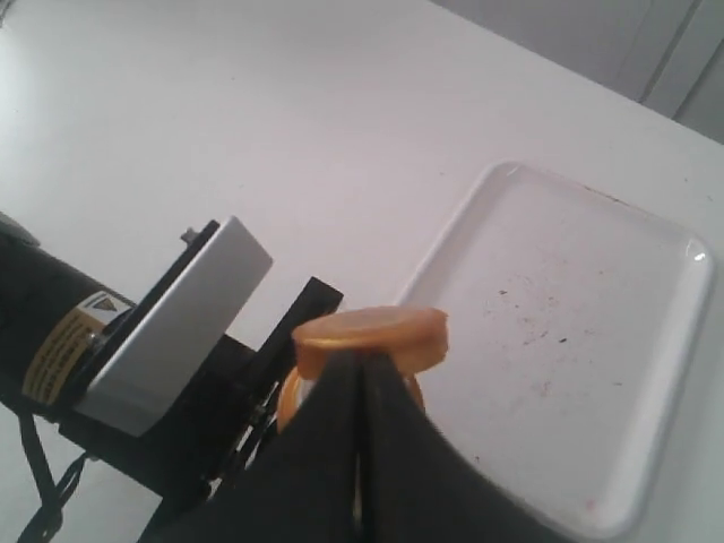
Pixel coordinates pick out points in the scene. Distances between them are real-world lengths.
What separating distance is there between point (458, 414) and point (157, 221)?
0.288 m

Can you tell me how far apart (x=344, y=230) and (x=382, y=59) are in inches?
8.78

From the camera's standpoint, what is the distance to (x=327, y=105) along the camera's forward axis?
1.801 ft

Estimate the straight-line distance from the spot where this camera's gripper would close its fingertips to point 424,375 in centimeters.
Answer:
28.6

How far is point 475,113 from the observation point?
54.4 cm

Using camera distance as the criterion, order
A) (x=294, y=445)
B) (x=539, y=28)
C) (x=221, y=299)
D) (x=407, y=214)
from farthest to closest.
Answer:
(x=539, y=28) → (x=407, y=214) → (x=221, y=299) → (x=294, y=445)

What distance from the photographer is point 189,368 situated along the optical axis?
0.596 feet

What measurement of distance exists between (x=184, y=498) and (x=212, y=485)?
0.054 feet

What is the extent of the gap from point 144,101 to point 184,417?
41.3cm

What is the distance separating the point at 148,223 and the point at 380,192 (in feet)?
0.650

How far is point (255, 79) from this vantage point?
0.569 m

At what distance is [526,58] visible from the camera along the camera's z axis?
59.0 centimetres

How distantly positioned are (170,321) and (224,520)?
4.81 inches

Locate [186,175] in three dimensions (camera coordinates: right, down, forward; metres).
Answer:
(-0.155, -0.064, 0.498)

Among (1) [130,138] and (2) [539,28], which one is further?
(2) [539,28]

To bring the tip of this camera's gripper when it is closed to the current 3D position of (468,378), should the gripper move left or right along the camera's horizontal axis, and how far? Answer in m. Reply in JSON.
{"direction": "right", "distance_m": 0.077}

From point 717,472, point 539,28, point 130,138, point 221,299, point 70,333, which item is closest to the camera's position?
point 221,299

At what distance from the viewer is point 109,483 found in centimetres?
36.6

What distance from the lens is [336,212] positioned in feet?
1.565

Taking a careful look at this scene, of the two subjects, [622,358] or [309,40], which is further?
[309,40]

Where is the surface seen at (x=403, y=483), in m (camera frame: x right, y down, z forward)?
(0.005, 0.030, 0.071)

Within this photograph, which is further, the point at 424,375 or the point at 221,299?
the point at 424,375

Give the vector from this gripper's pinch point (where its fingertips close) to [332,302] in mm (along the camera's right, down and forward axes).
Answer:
(-13, -6, 147)

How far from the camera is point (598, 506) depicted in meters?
0.350

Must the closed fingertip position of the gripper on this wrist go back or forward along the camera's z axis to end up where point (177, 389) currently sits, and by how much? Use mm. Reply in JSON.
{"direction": "forward", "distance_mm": 59}

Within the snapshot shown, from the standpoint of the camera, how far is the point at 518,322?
1.376 feet

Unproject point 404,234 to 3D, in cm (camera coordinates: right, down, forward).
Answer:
(3.7, -1.1, 46.4)
